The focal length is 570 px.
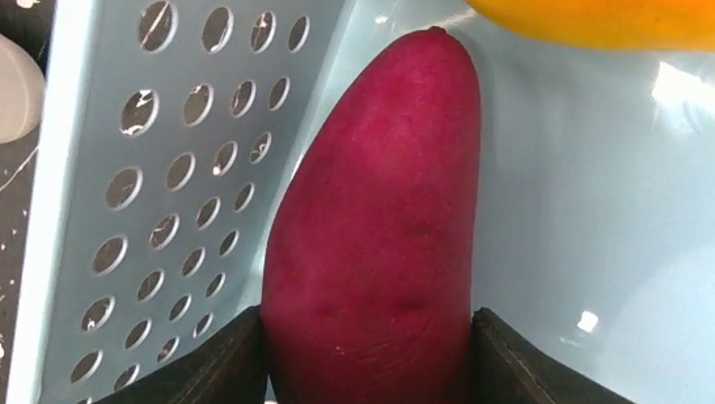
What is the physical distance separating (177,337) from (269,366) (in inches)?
2.19

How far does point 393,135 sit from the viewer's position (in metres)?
0.115

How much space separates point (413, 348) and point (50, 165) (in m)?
0.073

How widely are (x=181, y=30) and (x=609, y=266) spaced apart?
115mm

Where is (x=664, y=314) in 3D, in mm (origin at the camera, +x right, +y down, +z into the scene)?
(80, 29, 142)

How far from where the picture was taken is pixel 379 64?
0.121 meters

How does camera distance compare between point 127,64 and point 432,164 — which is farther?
point 432,164

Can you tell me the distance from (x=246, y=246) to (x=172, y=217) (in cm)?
4.5

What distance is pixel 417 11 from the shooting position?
14.3 centimetres

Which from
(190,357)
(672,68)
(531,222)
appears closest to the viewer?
(190,357)

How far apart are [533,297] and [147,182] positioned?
0.337 feet

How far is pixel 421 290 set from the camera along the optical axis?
114 mm

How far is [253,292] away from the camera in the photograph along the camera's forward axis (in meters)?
0.182

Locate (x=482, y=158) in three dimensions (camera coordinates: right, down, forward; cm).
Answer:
(3.3, -1.1, 14.8)

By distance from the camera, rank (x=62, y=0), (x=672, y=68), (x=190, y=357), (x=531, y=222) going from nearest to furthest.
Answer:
(x=62, y=0), (x=190, y=357), (x=672, y=68), (x=531, y=222)

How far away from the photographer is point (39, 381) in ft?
0.357

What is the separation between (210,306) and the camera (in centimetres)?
16.3

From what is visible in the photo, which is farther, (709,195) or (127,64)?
(709,195)

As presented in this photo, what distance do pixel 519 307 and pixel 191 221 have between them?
0.090 metres

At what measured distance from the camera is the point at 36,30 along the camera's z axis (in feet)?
0.619

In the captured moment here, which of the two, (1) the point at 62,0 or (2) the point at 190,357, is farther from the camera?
(2) the point at 190,357

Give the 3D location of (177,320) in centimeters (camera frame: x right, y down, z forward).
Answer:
(-4.7, 3.1, 14.9)

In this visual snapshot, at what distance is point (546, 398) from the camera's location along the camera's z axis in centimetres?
8.2
